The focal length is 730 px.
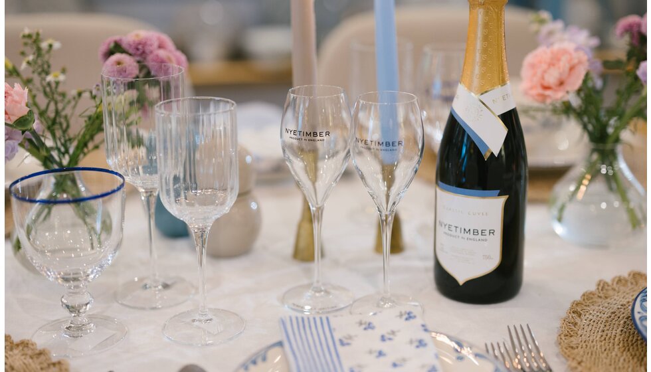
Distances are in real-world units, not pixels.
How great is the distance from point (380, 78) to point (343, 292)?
0.91 feet

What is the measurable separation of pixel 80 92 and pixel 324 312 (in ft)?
1.38

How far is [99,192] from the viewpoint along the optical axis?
791 mm

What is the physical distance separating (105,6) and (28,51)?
3.63ft

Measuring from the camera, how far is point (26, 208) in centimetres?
71

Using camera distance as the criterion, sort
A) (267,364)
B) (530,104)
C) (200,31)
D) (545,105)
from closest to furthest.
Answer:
(267,364) → (545,105) → (530,104) → (200,31)

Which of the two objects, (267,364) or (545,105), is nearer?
(267,364)

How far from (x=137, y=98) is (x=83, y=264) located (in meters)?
0.21

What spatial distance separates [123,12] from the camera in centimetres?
272

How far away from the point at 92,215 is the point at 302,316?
0.77 ft

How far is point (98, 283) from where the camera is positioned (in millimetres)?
944

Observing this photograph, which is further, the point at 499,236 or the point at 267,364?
the point at 499,236

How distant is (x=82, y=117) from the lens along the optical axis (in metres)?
0.93

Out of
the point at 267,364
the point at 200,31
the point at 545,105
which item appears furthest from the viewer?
the point at 200,31

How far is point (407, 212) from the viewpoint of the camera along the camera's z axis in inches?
46.7

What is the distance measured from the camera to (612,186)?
3.39 feet

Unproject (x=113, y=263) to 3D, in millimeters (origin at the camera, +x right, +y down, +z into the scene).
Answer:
(-296, 108, 1011)

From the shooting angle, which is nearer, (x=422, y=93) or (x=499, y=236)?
(x=499, y=236)

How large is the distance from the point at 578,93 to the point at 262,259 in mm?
493

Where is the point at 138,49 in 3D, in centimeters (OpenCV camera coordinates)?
(-24, -17, 92)

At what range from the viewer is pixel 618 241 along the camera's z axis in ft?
3.36

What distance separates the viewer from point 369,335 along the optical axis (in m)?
0.71

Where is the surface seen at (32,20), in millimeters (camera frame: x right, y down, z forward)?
(-748, -423, 1850)
